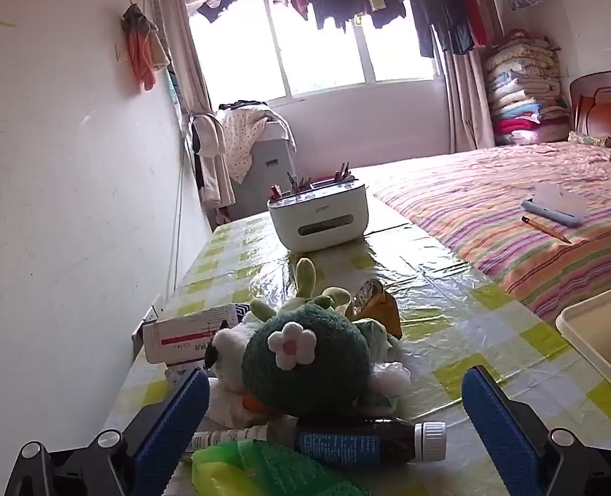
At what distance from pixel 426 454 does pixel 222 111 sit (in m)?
2.401

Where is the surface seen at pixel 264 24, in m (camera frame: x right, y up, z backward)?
(-0.420, 2.055, -2.412)

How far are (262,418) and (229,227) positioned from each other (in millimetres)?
909

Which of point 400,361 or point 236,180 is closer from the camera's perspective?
point 400,361

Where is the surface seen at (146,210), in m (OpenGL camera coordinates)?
(-0.579, 0.147, -1.071)

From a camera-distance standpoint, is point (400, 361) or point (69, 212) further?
point (69, 212)

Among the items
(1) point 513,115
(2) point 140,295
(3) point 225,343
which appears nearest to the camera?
(3) point 225,343

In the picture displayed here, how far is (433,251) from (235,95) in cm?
260.8

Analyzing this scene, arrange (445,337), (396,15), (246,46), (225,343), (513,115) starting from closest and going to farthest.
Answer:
1. (225,343)
2. (445,337)
3. (396,15)
4. (513,115)
5. (246,46)

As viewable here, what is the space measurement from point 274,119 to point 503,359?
225.1 centimetres

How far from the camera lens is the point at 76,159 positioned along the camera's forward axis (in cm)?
67.6

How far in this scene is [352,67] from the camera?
2.644 m

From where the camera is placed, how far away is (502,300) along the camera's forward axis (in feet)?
1.155

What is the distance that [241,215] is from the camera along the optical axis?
7.545ft

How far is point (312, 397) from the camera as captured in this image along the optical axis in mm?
209

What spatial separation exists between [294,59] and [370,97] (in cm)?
78.0

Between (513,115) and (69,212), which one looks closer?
(69,212)

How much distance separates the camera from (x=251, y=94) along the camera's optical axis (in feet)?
8.548

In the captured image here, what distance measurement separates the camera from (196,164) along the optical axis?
1797 mm

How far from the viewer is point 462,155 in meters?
1.529

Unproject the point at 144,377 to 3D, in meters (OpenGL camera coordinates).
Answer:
(-0.234, -0.175, -0.389)

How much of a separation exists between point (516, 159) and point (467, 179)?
52.4cm

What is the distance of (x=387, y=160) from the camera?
2875 mm
